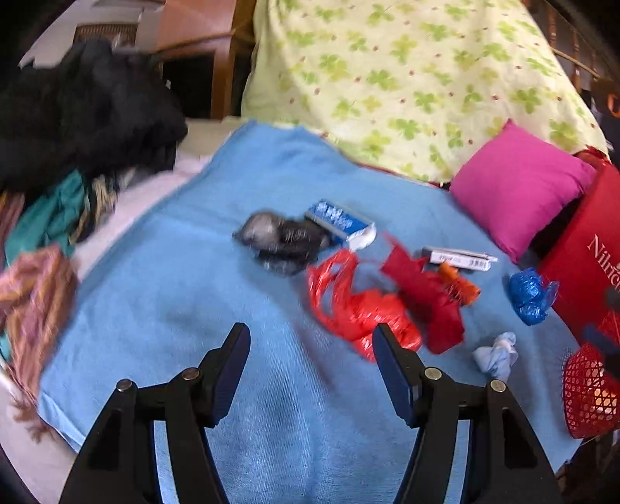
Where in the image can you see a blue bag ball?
(531, 295)

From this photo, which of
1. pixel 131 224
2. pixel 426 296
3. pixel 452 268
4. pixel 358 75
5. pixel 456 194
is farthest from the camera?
pixel 358 75

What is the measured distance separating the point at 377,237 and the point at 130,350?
0.35m

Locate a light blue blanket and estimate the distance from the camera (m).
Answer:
(217,287), 0.237 m

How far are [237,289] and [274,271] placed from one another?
48 mm

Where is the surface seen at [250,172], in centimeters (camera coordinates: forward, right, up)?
(48.7, -12.9, 20.6)

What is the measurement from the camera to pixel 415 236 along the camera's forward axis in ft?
1.22

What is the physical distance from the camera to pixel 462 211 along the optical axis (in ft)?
1.77

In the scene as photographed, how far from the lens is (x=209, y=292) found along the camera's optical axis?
23.0 cm

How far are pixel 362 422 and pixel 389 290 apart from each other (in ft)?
0.52

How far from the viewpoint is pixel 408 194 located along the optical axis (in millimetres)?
526

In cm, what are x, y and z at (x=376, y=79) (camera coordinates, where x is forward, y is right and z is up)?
(69.2, 26.1, 72.7)

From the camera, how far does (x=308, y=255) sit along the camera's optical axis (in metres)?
0.28

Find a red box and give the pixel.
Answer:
(589,256)

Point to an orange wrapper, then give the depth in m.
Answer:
(459, 285), 0.255 m

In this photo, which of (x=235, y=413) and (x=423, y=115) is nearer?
(x=235, y=413)

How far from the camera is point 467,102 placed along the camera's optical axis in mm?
578

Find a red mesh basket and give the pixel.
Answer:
[589, 396]

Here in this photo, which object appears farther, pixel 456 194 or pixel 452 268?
pixel 456 194

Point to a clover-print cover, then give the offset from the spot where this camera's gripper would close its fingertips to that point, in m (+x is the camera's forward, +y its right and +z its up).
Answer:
(407, 78), offset (0.535, 0.392, 0.782)

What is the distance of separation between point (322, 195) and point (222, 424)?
1.331 ft

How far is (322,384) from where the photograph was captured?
176 millimetres

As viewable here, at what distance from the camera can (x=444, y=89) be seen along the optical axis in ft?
2.10
